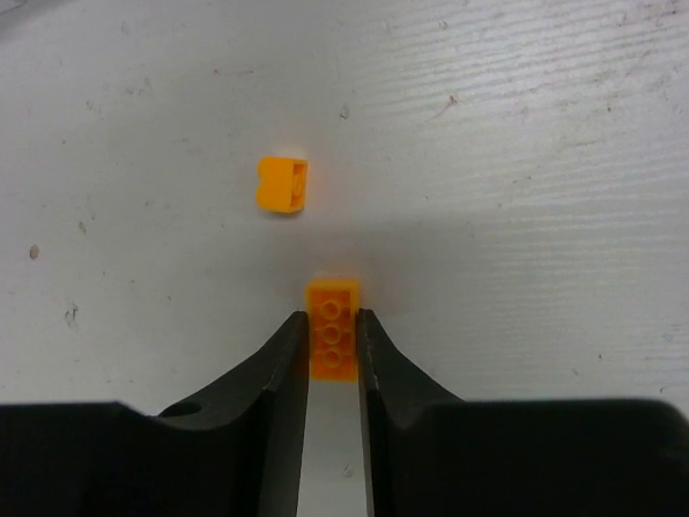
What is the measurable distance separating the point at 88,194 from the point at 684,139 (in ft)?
0.63

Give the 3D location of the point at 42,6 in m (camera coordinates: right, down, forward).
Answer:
(-0.102, -0.085, 0.155)

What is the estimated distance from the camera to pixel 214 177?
0.15 meters

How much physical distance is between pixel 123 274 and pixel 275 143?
0.247 feet

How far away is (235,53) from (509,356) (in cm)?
13.1

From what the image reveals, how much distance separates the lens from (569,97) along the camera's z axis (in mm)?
129

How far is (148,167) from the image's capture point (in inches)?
6.22

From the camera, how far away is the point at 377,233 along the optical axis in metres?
0.15

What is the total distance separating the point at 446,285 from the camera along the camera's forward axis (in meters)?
0.15

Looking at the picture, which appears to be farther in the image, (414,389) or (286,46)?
(286,46)

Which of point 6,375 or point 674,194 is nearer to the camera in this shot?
point 674,194

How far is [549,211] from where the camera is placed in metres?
0.14

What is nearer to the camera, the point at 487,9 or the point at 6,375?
the point at 487,9

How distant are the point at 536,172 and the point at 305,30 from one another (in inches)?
3.24

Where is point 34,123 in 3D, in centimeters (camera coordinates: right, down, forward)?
(-11.1, -4.8, 16.4)

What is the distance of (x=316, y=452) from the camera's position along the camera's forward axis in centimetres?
16.5

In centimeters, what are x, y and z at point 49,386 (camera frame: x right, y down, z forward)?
(-11.9, 5.2, 18.3)

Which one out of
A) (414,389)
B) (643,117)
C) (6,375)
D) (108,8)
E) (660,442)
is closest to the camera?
(660,442)

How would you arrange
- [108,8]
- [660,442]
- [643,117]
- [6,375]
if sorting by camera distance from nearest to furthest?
1. [660,442]
2. [643,117]
3. [108,8]
4. [6,375]

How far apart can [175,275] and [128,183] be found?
36mm

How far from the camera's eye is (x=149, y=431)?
37mm

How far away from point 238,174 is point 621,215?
119mm

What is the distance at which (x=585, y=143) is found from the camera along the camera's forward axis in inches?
5.15
